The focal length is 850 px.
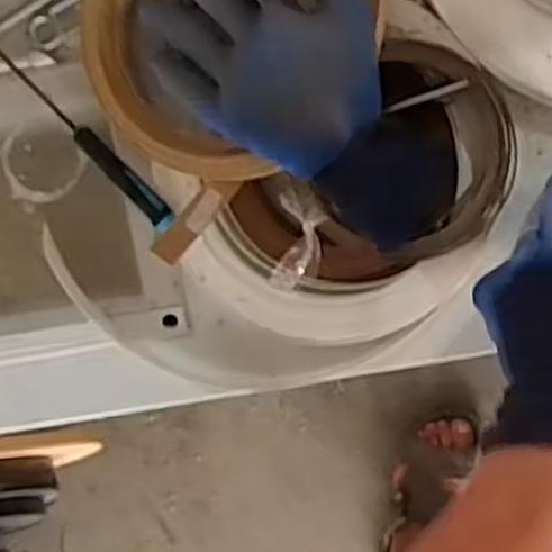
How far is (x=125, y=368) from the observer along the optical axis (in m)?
0.717

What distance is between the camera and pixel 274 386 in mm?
577

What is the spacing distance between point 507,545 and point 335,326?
0.671 ft

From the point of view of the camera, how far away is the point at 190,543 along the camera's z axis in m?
1.169

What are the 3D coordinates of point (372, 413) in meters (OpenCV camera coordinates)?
(0.130, 0.180, 1.124)

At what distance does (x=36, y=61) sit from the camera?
1.832 feet

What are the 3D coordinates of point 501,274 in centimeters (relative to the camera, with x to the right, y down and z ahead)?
(12.9, -0.1, 47.2)

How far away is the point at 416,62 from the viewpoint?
51.9cm

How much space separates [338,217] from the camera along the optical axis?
0.524 m

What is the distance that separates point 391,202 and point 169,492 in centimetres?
76.6

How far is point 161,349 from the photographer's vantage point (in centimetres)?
56.8

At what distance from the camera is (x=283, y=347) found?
1.880ft

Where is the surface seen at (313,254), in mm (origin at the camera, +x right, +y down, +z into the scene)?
(25, -14, 533)

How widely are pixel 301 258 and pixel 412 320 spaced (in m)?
0.086

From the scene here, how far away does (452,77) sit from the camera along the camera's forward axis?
51.5 cm
